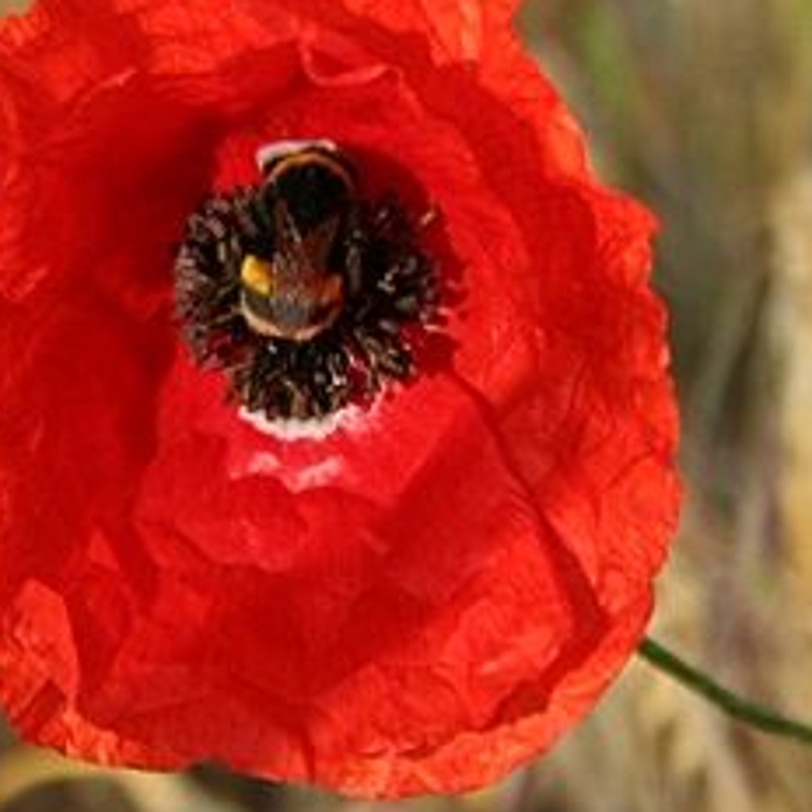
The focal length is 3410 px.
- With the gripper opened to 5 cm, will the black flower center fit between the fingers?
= Yes
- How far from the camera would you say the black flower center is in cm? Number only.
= 27.5
